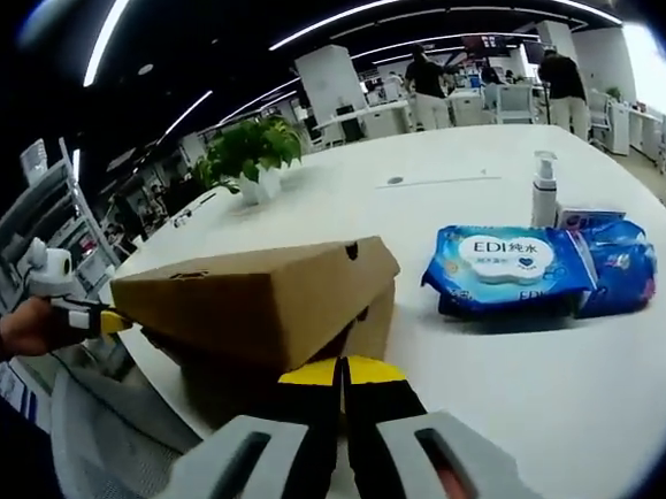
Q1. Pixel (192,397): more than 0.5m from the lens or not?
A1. no

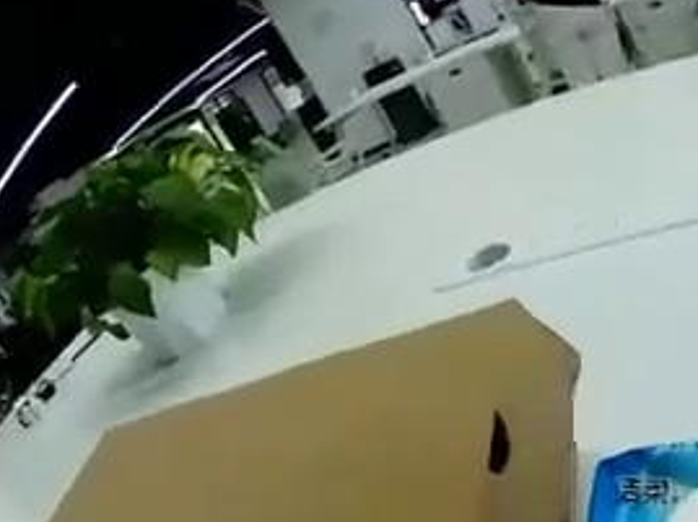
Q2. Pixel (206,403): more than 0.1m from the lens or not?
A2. yes

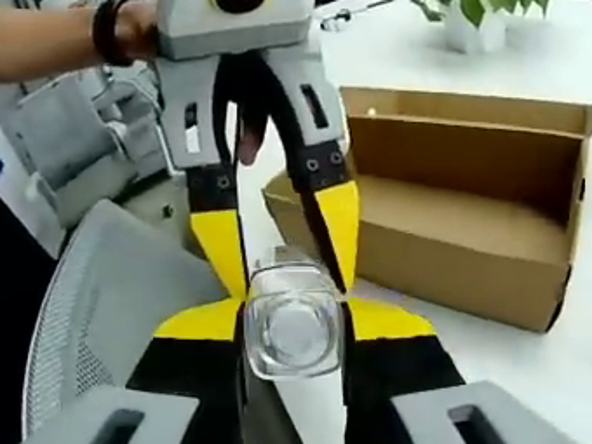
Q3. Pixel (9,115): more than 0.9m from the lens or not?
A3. yes

